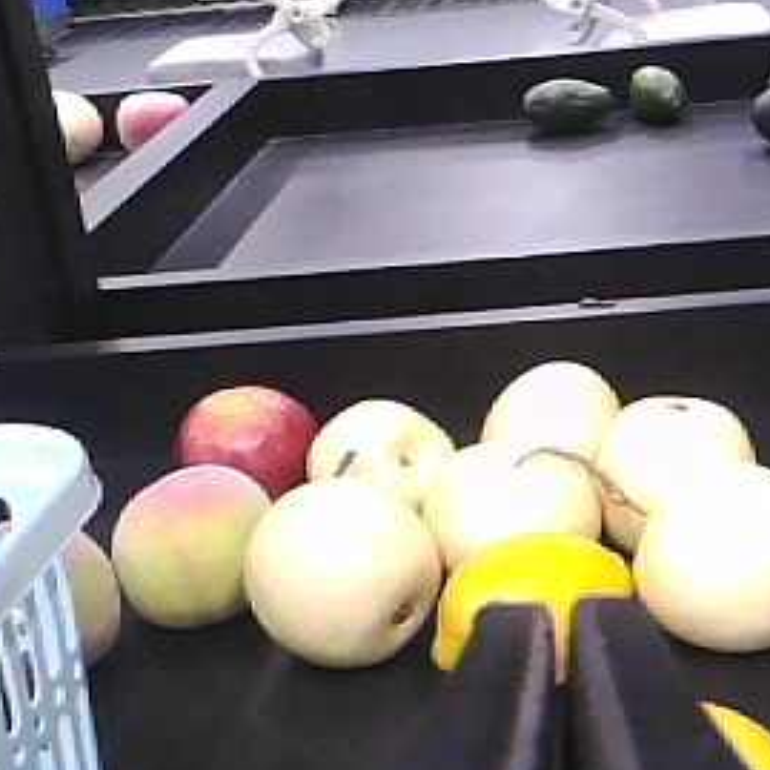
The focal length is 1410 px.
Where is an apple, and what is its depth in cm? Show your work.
Pixel: (342, 565)
Edge pixels: (295, 653), (385, 494)
Size in the image = sqrt((385 - 295)**2 + (653 - 494)**2) = 183 px
Real size ~ 7.8 cm
Depth = focal length * real size / size in the image = 1410 * 7.8 / 183 = 60.1 cm
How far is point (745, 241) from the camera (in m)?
0.918
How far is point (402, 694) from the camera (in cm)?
61.8
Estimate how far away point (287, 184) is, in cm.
142.7
